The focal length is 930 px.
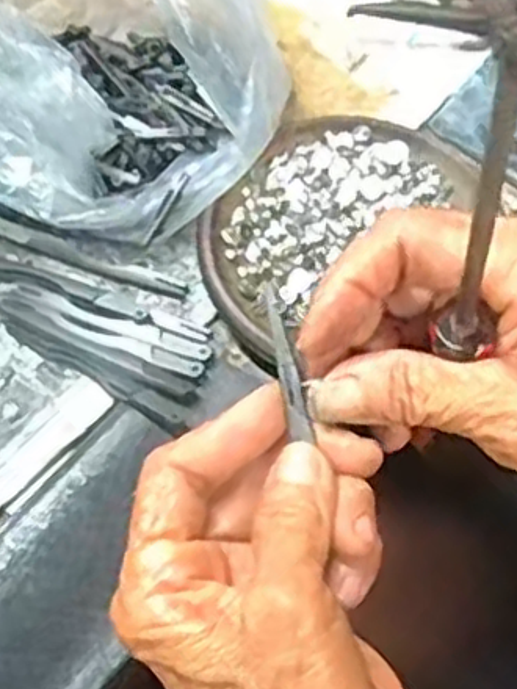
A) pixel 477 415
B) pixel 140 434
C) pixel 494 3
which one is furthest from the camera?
pixel 494 3

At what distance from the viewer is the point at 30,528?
29.1cm

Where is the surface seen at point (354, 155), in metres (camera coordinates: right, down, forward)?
(0.037, -0.072, 0.368)

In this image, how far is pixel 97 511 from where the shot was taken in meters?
0.296

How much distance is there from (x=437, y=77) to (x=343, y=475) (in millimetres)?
216

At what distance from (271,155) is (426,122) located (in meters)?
0.071

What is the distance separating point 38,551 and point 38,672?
3.7 centimetres

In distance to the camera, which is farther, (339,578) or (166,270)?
(166,270)

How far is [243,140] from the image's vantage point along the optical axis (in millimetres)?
356

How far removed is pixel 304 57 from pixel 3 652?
270 millimetres

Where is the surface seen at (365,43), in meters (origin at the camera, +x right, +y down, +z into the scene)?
(0.047, -0.128, 0.415)

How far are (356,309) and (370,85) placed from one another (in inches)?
7.45

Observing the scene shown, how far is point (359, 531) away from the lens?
0.245 m

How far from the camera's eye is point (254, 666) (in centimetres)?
21.0

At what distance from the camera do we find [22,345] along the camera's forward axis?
33.6cm

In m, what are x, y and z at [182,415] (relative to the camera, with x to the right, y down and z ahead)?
(-0.025, 0.024, 0.310)

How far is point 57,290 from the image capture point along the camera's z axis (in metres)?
0.339

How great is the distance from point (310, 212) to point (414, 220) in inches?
4.70

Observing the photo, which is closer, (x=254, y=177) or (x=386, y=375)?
(x=386, y=375)

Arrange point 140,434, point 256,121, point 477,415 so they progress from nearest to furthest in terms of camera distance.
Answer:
point 477,415 < point 140,434 < point 256,121

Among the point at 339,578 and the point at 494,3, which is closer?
the point at 339,578

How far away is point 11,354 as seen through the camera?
0.335 meters

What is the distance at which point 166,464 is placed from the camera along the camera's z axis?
0.802 feet
